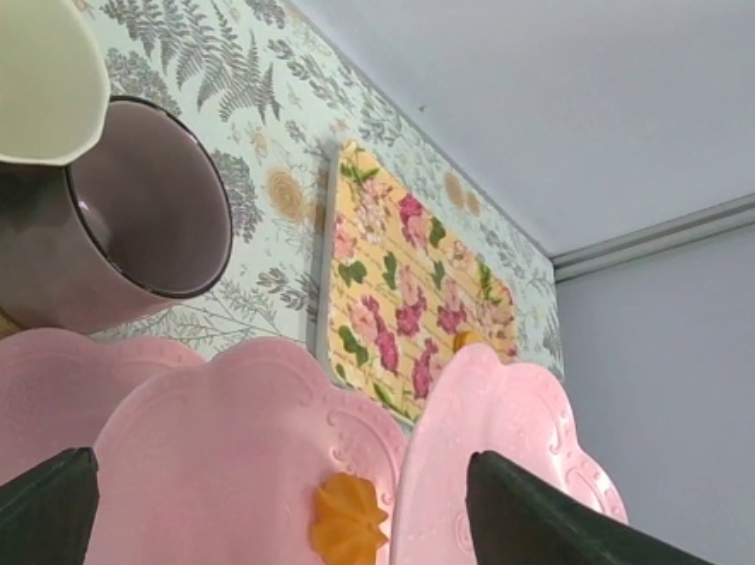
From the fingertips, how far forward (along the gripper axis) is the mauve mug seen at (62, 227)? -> That'd be 14.2 centimeters.
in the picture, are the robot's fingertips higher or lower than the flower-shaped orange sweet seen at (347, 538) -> In the picture, the robot's fingertips appear higher than the flower-shaped orange sweet seen at (347, 538).
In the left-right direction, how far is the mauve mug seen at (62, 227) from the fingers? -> Estimate: 8.7 centimeters to the left.
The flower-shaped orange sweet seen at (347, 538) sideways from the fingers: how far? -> It's 2.4 centimeters to the right.
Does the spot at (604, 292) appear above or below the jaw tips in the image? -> The spot at (604, 292) appears above the jaw tips in the image.
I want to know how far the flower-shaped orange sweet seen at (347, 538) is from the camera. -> It's 30.1 centimeters away.
